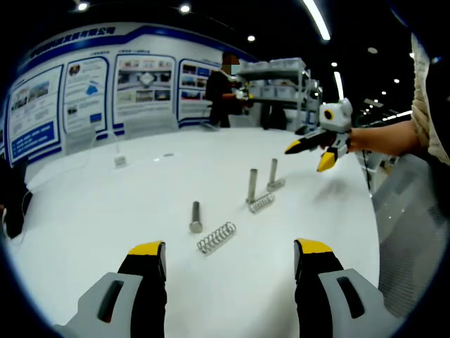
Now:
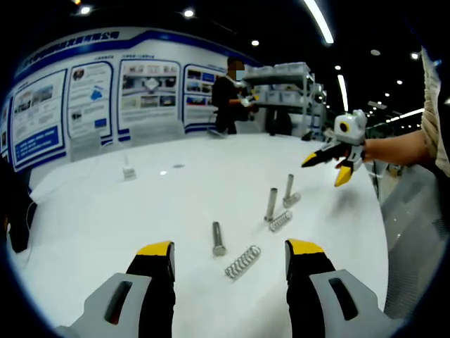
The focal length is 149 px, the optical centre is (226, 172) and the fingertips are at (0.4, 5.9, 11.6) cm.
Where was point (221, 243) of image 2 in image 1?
[199, 221]
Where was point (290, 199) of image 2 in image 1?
[274, 184]
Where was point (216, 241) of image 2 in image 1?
[194, 218]
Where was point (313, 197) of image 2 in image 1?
[297, 182]
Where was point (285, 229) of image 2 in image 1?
[266, 211]
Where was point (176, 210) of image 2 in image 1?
[161, 193]
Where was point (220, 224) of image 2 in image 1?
[201, 203]
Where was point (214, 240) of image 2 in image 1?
[192, 218]
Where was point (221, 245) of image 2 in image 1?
[198, 221]
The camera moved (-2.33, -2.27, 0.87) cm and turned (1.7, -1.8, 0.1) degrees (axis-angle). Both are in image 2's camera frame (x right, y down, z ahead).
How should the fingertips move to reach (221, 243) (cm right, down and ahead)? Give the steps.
Match in image 1: (199, 221)
Lens distortion: too large to triangulate
Depth ≈ 17.1 cm
Right of the camera ≈ -0.6 cm
Down from the camera ≈ 8.9 cm
From the fingertips = (right, down, depth) - fingertips = (-0.6, 8.9, 17.1) - (0.4, 5.9, 11.6) = (-1.0, 3.0, 5.5) cm
Would the fingertips close on that exact spot? no
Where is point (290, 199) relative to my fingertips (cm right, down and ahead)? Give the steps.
Match in image 1: (274, 184)
Lens distortion: too large to triangulate
Depth ≈ 27.9 cm
Right of the camera ≈ 12.8 cm
Down from the camera ≈ 5.5 cm
From the fingertips = (right, down, depth) - fingertips = (12.8, 5.5, 27.9) - (0.4, 5.9, 11.6) = (12.4, -0.4, 16.3) cm
Would the fingertips close on that exact spot? no
